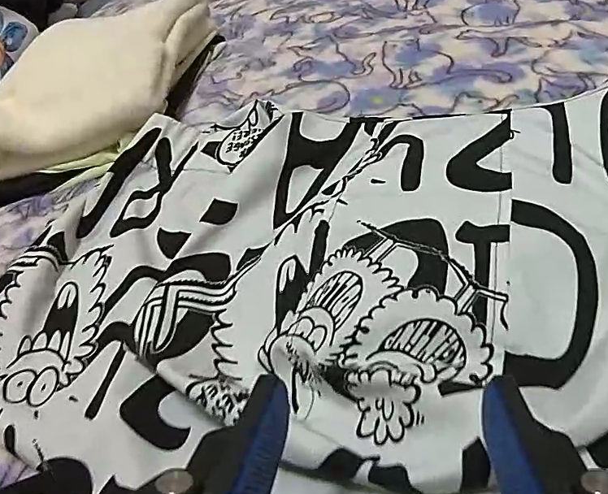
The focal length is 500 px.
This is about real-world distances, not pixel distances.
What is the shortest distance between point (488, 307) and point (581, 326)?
4.1 centimetres

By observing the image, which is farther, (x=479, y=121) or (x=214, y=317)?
(x=479, y=121)

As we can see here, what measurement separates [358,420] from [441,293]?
6.3cm

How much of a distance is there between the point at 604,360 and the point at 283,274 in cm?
16.3

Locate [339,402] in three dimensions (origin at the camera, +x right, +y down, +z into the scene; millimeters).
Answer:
(13, 60, 187)

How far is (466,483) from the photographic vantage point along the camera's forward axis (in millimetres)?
156

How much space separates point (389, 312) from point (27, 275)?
0.27 metres

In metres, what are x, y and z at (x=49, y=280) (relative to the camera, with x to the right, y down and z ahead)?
(-0.190, 0.023, 0.335)

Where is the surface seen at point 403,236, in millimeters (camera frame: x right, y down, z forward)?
(47, -5, 231)

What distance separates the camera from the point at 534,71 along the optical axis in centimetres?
39.5

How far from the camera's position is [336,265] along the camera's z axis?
0.757ft

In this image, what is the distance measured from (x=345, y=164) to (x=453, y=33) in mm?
275

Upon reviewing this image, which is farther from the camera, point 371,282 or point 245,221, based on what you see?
point 245,221

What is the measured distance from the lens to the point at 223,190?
0.35 metres

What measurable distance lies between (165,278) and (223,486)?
233 millimetres

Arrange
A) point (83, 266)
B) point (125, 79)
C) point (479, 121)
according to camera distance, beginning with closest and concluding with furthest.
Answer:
1. point (479, 121)
2. point (83, 266)
3. point (125, 79)

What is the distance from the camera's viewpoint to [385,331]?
19.5cm

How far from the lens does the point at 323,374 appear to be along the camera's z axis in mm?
196

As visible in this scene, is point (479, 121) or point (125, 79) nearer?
point (479, 121)

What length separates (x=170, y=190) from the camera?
0.38 m

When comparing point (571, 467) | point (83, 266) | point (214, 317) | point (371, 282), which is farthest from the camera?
point (83, 266)

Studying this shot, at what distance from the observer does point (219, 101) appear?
0.52m

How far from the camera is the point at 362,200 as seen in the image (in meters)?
0.27
